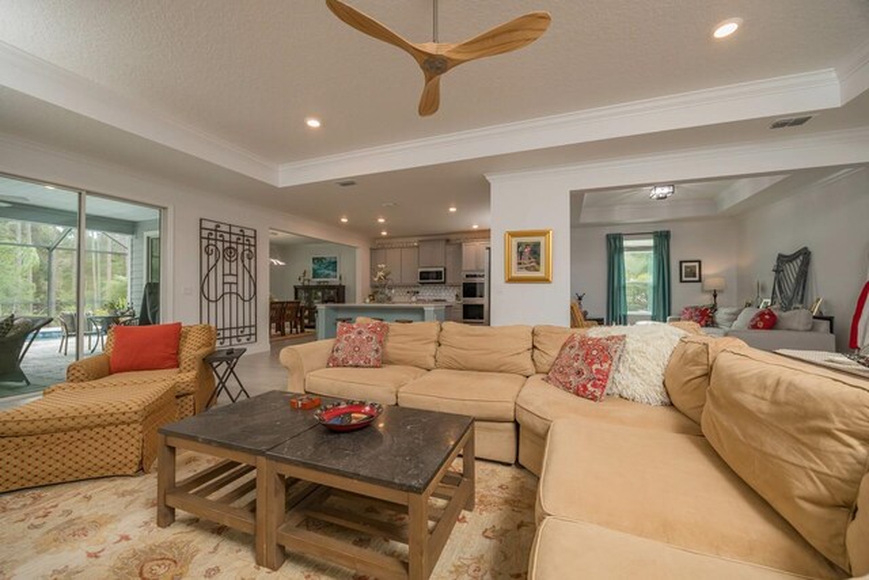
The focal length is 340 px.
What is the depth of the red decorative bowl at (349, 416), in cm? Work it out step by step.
Endpoints: (316, 413), (381, 413)
Physical span: about 30.7 cm
Span in pixels = 381 - 316 = 65 px
Depth = focal length * physical span / span in pixels = 340 * 30.7 / 65 = 160.6 cm
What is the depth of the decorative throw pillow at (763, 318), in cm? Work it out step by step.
Endpoints: (750, 320), (777, 320)
Physical span: about 33.7 cm
Span in pixels = 777 - 750 = 27 px
Depth = focal length * physical span / span in pixels = 340 * 33.7 / 27 = 424.4 cm
